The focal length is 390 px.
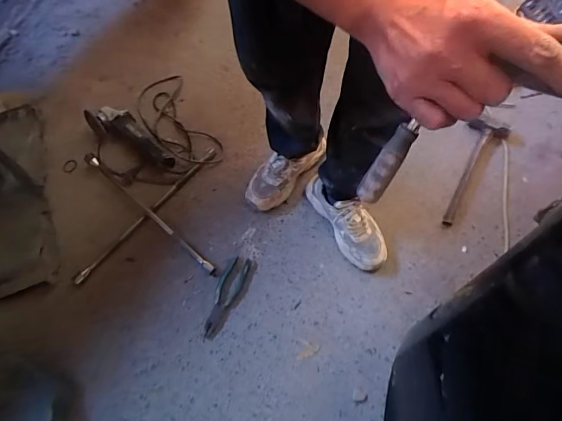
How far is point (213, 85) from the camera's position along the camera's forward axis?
4.058ft

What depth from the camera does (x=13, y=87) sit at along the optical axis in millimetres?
1225

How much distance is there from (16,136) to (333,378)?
1.012 meters

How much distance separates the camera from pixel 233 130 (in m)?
1.171

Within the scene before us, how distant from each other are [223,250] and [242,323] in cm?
19.3

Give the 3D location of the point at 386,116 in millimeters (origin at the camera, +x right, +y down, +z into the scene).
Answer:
(178, -158, 658)

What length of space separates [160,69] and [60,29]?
373 mm

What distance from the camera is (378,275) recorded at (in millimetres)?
974

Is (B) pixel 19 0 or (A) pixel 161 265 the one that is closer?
(A) pixel 161 265

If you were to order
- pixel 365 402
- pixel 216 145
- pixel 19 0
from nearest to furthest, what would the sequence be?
pixel 365 402, pixel 216 145, pixel 19 0

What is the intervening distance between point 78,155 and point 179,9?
64.3 centimetres

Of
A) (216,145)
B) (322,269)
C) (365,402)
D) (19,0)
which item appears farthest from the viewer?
(19,0)

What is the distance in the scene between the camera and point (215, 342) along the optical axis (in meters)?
0.930

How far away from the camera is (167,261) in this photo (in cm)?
101.5

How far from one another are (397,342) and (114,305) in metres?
0.693

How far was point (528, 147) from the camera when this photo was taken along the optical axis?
3.660 ft

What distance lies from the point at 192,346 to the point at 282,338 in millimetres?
214

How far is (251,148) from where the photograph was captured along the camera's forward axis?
1.137 meters

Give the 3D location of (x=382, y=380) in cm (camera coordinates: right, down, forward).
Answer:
(22.9, 38.1, 87.8)

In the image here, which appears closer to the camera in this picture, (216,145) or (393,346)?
(393,346)

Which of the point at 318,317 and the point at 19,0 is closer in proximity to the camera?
the point at 318,317

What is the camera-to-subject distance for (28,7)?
137.1 cm

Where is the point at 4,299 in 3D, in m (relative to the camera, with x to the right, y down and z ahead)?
(-0.720, 0.232, 1.016)
